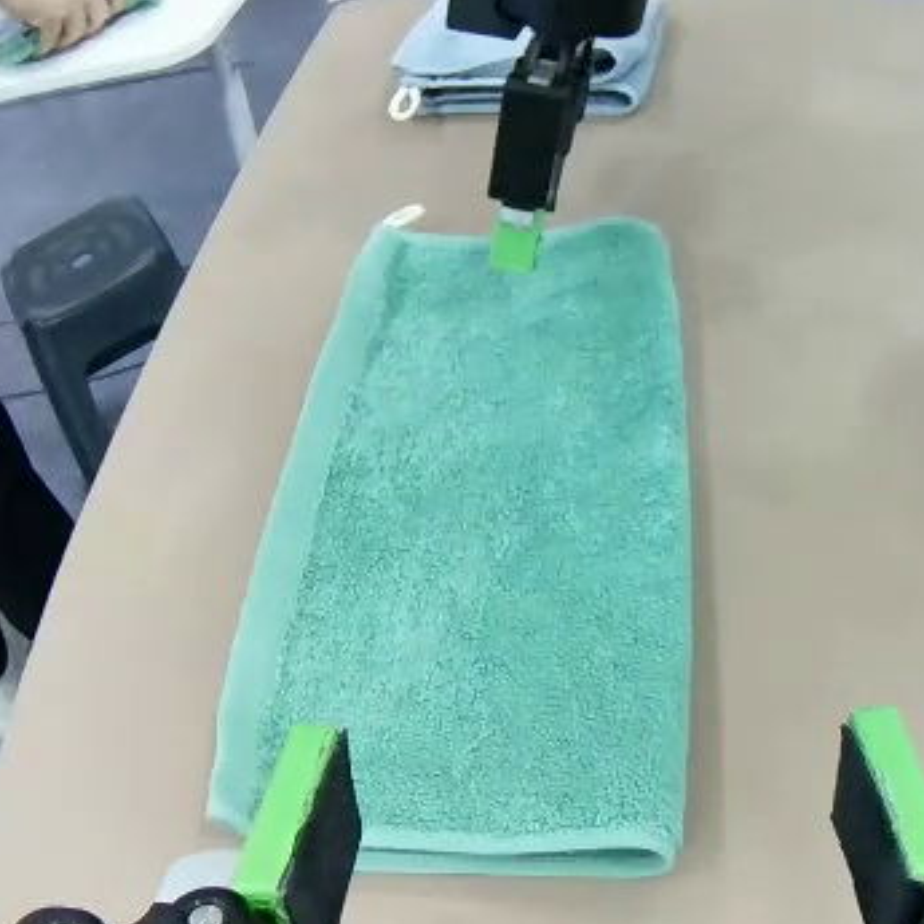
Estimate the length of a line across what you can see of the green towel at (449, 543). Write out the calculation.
Actual size ~ 18.4 cm
Edges: (263, 538), (689, 551)
Apparent size = sqrt((689 - 263)**2 + (551 - 538)**2) = 426 px
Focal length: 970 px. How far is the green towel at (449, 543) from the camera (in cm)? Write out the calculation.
Depth = focal length * actual size / apparent size = 970 * 18.4 / 426 = 41.9 cm
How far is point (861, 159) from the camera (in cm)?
59.9
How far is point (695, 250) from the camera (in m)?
0.538
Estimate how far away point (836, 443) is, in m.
0.445
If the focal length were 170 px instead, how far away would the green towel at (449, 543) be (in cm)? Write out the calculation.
Depth = focal length * actual size / apparent size = 170 * 18.4 / 426 = 7.3 cm
